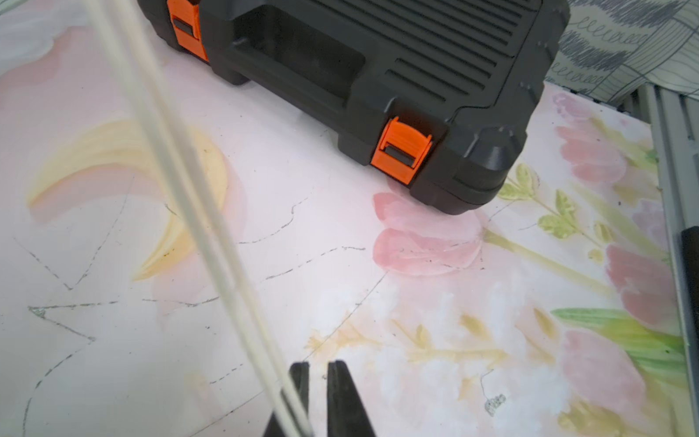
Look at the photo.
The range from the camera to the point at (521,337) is 23.7 centimeters.
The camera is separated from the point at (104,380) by 17.0 centimeters.
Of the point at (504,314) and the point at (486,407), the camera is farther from the point at (504,314).
